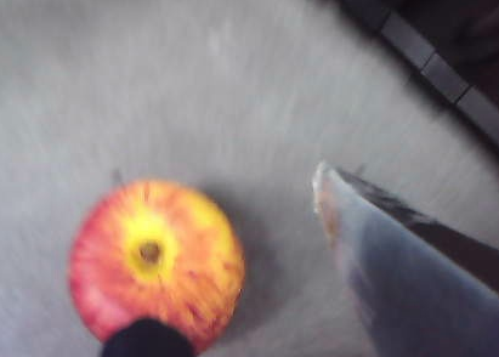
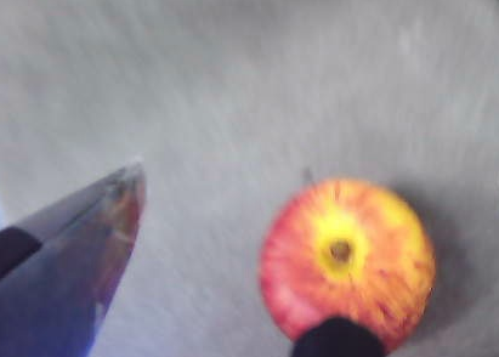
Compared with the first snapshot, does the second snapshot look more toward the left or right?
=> left
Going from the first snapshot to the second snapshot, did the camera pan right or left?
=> left
